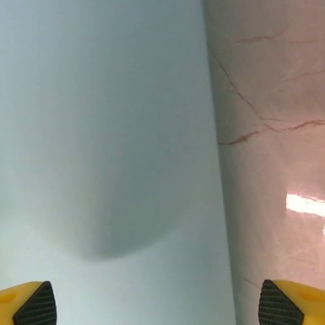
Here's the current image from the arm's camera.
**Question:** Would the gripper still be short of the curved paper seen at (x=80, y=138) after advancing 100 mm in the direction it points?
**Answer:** nope

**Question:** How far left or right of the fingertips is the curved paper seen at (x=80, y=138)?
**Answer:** left 0.026 m

